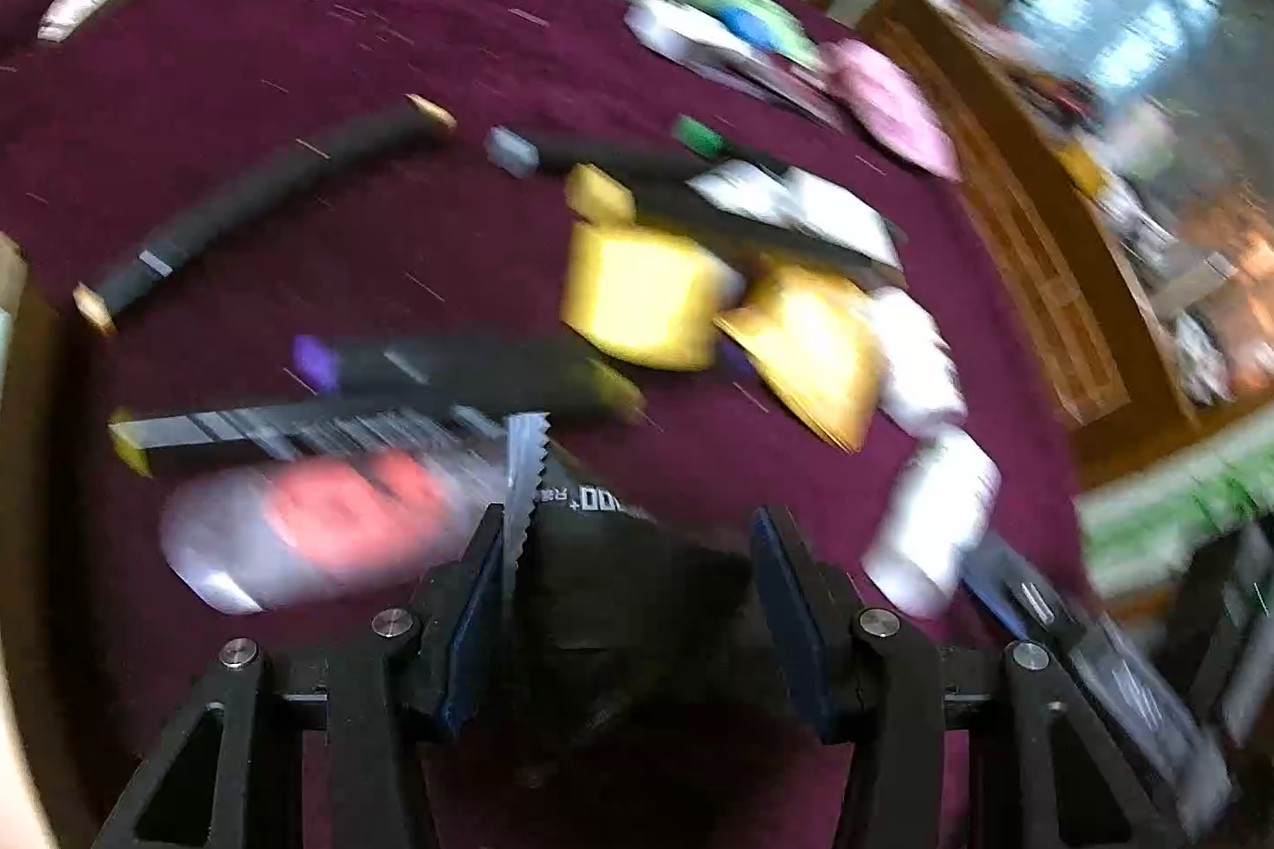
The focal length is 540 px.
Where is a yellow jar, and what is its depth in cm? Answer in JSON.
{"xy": [638, 297], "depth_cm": 15.7}
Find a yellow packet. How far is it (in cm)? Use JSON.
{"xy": [815, 350], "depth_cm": 20.2}
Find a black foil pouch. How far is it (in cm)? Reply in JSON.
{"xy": [629, 580], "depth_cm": 12.4}
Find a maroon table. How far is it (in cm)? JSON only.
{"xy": [275, 75], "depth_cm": 16.9}
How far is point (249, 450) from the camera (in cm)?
11.2
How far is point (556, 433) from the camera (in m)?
0.166
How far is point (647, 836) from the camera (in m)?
0.120
